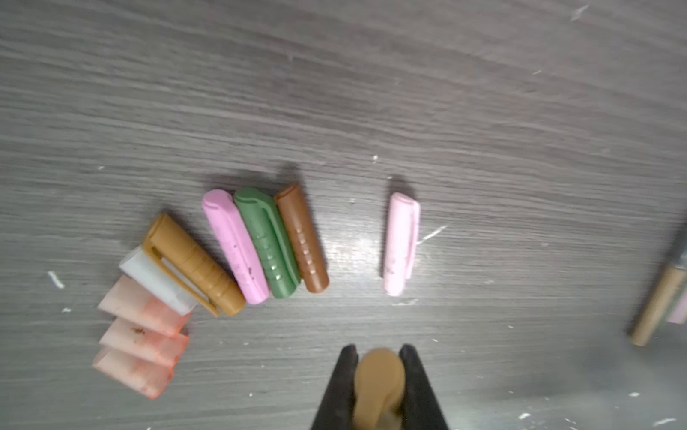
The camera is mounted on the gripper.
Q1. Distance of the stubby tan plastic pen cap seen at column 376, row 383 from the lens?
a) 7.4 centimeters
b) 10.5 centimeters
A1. a

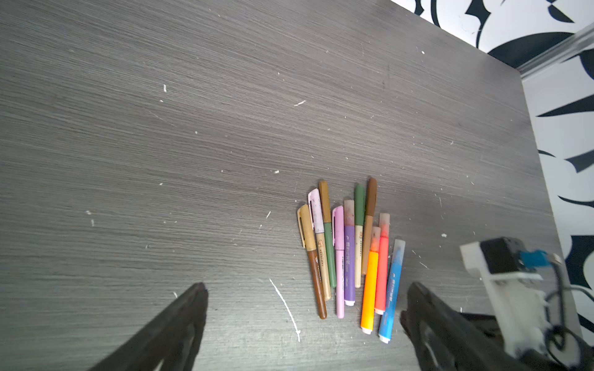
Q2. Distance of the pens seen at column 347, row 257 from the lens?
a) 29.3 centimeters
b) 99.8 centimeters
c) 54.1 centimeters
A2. a

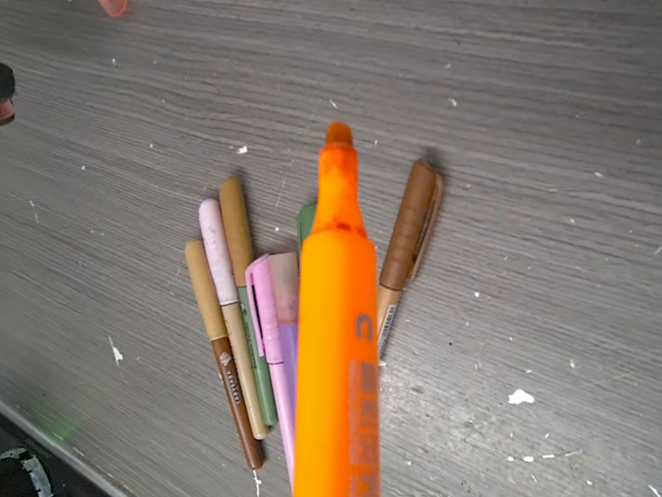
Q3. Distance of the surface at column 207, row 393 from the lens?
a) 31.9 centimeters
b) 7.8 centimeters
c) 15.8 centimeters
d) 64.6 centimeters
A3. a

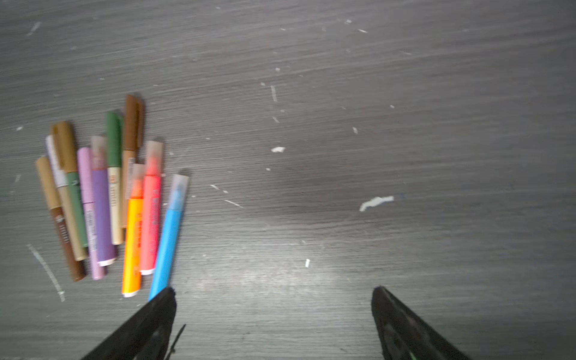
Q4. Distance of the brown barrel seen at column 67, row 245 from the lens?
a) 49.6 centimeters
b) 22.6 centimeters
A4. b

